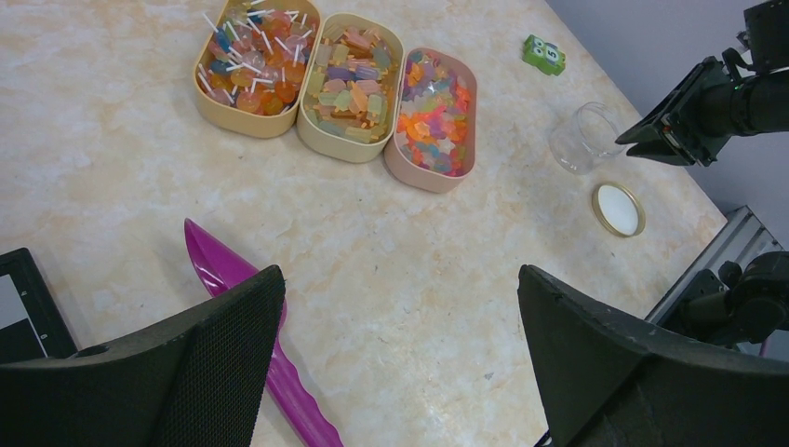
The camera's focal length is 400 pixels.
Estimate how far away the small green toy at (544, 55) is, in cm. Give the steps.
True size ≈ 7.7 cm
Opposite edges: (524, 43), (564, 68)
Size in the image = √((564 − 524)² + (68 − 43)²) = 47 px
Depth = focal length × true size ÷ size in the image = 400 × 7.7 ÷ 47 = 65.5 cm
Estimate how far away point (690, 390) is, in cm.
6.1
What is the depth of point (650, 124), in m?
0.46
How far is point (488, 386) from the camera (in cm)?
40.1
